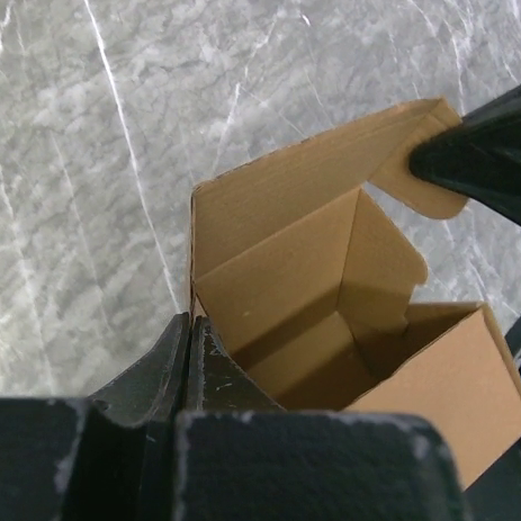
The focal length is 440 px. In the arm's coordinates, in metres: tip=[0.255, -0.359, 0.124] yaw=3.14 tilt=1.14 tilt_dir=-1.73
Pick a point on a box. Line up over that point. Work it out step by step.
Box: pixel (304, 270)
Where the gripper would land: (142, 344)
Offset right in the image ≈ 0.069 m
Offset up in the image ≈ 0.035 m
Image right, in the arm's axes = (cos(yaw), sin(yaw)) = (cos(3.14), sin(3.14)) = (-1.000, 0.002)
Image up, in the arm's axes = (-sin(yaw), cos(yaw)) = (-0.002, -1.000)
Move = offset right × image right + offset up × image up = 0.069 × (-1.000, 0.002) + 0.035 × (-0.002, -1.000) = (-0.069, -0.035) m
Goal = tip + move = (0.255, -0.359) + (-0.069, -0.035) = (0.186, -0.394) m
Distance to move = √((-0.069)² + (-0.035)²) = 0.077 m
Lined up before moving (within 0.02 m)? 0.077 ≥ 0.02, so no
